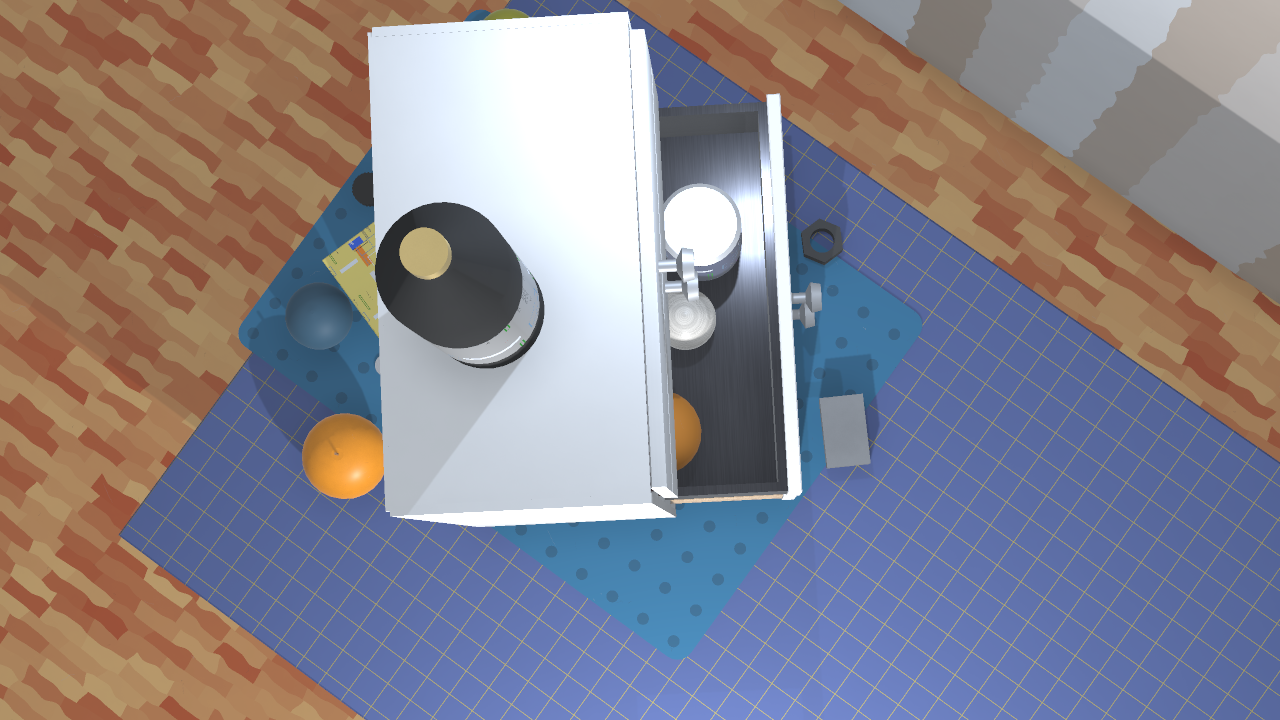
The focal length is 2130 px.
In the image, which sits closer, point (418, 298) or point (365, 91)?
point (418, 298)

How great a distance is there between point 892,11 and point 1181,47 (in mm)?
647

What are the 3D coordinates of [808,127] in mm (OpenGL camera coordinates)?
(231, 319, -2924)

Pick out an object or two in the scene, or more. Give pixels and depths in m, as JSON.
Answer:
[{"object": "can", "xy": [703, 228], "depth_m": 1.887}, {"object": "cap", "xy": [364, 189], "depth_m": 2.145}]

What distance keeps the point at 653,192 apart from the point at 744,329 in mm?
361

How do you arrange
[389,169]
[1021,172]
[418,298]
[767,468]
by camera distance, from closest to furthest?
1. [418,298]
2. [389,169]
3. [767,468]
4. [1021,172]

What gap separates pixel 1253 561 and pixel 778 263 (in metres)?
0.59

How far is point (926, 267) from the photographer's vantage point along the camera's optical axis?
2.12 m

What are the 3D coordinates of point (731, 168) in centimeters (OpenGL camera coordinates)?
(8.6, 18.0, -200.2)

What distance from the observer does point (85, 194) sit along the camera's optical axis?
2.97 m

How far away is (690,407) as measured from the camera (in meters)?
1.93

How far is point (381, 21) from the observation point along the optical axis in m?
2.97

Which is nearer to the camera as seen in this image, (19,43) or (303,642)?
(303,642)

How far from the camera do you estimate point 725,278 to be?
6.536 feet

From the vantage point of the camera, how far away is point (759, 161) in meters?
2.00

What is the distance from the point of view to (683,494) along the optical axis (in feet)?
6.17

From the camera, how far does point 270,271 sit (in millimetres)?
2945

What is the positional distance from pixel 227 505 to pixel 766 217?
25.15 inches
